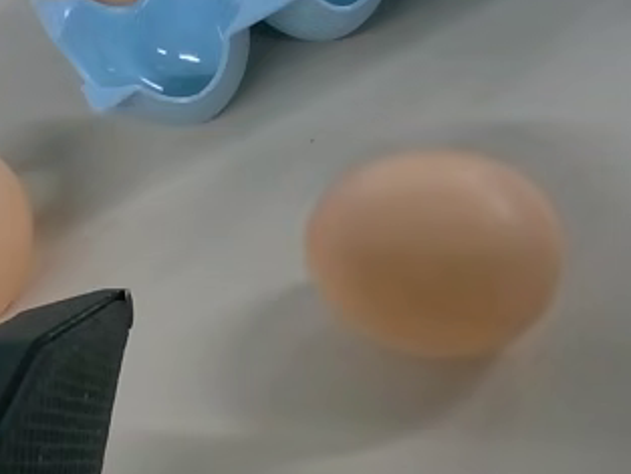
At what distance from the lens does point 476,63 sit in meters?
0.213

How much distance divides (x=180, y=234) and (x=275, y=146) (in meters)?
0.035

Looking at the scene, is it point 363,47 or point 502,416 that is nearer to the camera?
point 502,416

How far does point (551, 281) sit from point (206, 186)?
0.319 ft

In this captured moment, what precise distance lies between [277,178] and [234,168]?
15 mm

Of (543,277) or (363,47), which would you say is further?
(363,47)

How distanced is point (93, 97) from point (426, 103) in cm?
9.4

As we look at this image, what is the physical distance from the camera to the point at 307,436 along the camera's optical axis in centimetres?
15.5

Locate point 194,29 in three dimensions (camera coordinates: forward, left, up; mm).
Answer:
(218, 32, 56)

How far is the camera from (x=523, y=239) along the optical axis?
0.156m

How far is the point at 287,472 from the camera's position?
15.2cm

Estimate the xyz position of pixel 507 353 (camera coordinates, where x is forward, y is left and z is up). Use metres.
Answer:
(0.150, -0.037, -0.022)

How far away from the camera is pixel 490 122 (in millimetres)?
196

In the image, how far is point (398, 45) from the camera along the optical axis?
22.7 centimetres

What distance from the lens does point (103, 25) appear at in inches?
8.83

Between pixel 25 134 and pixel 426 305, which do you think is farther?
pixel 25 134

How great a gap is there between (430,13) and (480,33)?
0.019 metres

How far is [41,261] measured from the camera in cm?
21.1

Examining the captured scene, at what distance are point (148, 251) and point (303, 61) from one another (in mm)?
74

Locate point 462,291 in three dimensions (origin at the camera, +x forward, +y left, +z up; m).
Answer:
(0.155, -0.029, -0.011)

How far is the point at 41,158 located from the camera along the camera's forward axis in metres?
0.242
